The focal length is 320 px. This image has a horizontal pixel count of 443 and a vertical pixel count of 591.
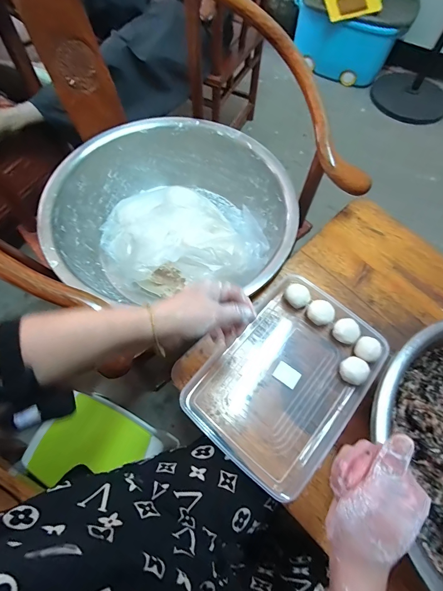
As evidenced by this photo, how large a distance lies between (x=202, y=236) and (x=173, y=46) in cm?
70.2

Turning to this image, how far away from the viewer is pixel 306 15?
153.6 centimetres

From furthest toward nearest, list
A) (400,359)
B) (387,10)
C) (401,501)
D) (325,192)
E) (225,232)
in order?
(387,10)
(325,192)
(225,232)
(400,359)
(401,501)

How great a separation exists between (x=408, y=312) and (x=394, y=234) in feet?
0.564

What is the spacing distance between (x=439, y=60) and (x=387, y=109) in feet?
1.497

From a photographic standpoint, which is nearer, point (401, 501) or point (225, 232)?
point (401, 501)

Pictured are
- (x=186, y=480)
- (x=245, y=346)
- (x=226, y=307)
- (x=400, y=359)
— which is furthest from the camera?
(x=245, y=346)

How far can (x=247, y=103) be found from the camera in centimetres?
142.9

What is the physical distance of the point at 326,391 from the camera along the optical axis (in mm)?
514

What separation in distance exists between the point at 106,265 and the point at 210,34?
2.591 ft

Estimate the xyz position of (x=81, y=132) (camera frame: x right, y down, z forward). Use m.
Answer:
(-0.310, -0.360, 0.698)

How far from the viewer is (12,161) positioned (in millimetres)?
920

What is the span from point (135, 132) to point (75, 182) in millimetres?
180

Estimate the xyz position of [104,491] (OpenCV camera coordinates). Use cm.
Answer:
(-14.1, 23.6, 38.0)

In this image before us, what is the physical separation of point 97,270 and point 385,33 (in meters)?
1.786

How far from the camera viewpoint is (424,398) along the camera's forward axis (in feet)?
1.465

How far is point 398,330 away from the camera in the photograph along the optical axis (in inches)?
22.61

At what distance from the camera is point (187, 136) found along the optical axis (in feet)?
2.457

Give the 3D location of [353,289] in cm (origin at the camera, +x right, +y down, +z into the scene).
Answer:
(25.1, -1.1, 60.0)

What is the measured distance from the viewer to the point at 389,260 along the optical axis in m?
0.634

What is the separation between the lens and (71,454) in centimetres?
67.8

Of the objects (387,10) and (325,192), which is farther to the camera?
(387,10)
